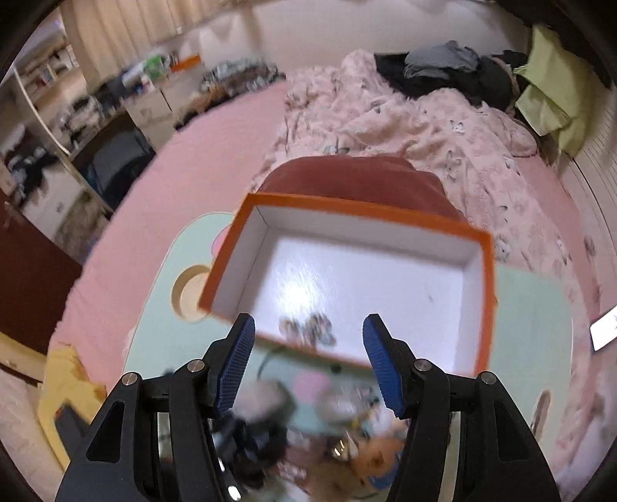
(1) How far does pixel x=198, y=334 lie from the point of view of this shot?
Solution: 23.8 centimeters
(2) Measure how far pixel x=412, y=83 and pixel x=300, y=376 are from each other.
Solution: 93.0 centimeters
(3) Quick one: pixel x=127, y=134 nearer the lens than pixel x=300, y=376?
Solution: no
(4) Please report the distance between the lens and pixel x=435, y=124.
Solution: 41.5 centimeters
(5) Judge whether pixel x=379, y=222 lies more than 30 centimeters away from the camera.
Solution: no
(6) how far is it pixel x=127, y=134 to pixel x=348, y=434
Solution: 195.3 centimeters
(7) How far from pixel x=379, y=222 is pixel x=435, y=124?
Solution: 41.3 centimeters
